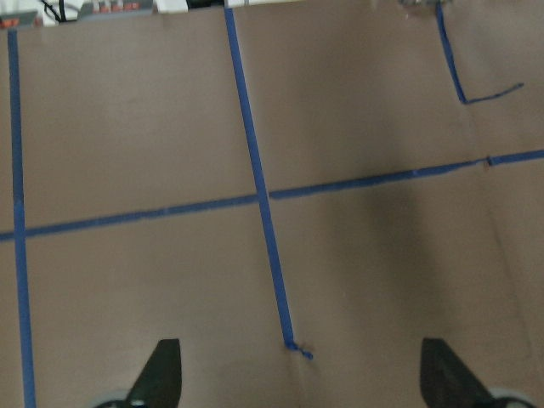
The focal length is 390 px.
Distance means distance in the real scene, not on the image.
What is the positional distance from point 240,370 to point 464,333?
8.75 inches

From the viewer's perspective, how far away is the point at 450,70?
1.496ft

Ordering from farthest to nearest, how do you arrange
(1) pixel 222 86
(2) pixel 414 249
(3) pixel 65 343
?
1. (1) pixel 222 86
2. (2) pixel 414 249
3. (3) pixel 65 343

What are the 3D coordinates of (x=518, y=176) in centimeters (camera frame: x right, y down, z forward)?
(26.8, -3.2, 43.1)

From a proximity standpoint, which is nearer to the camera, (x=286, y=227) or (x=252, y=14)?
(x=286, y=227)

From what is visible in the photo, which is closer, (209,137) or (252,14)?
(209,137)

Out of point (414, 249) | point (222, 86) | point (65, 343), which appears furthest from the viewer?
point (222, 86)

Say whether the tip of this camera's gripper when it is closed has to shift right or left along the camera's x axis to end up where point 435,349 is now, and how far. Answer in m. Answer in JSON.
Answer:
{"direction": "right", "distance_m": 0.043}

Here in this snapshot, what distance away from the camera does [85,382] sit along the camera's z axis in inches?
14.05

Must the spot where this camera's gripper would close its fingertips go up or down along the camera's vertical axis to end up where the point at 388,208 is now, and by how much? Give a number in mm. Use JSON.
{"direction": "up", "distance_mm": 54}

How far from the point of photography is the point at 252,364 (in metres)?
0.369

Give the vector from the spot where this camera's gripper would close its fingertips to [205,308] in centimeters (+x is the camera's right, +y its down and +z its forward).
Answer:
(-7.8, 4.1, 21.7)

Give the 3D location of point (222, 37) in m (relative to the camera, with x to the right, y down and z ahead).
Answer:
(-0.059, -0.190, 0.445)

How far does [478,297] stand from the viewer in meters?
0.398

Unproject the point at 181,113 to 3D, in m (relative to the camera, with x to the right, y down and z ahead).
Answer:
(-0.099, -0.098, 0.421)

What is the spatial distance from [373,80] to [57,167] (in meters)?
0.350

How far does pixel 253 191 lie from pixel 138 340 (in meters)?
0.179

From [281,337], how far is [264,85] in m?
0.266

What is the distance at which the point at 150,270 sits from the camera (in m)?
0.382

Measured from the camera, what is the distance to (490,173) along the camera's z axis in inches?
16.93

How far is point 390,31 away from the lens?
18.19 inches

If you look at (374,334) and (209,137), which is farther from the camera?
(209,137)

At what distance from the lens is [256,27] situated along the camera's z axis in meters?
0.451

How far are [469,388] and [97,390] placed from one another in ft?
1.134

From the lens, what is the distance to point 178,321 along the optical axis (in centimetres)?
37.3

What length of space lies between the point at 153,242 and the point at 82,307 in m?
0.087

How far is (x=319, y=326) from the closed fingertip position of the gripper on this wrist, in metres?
0.231
